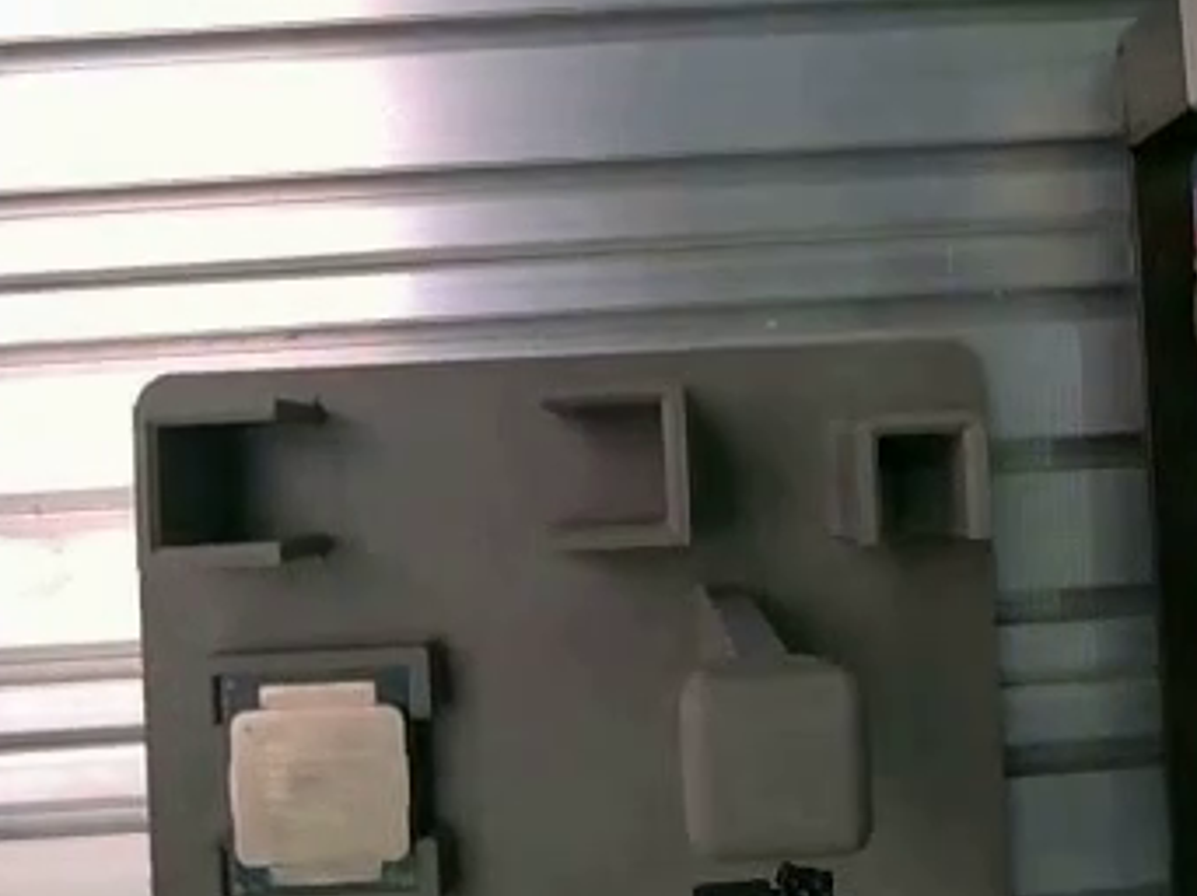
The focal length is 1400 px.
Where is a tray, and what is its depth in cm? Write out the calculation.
Pixel: (484, 470)
Endpoints: (148, 767), (1004, 723)
Span in pixels = √((1004 − 148)² + (767 − 723)²) = 857 px
True span ≈ 21.9 cm
Depth = focal length × true span ÷ span in pixels = 1400 × 21.9 ÷ 857 = 35.8 cm
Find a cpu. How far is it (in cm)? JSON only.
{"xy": [323, 778], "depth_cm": 33.8}
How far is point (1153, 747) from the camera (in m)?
0.364
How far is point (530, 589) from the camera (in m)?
0.356
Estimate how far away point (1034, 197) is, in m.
0.368
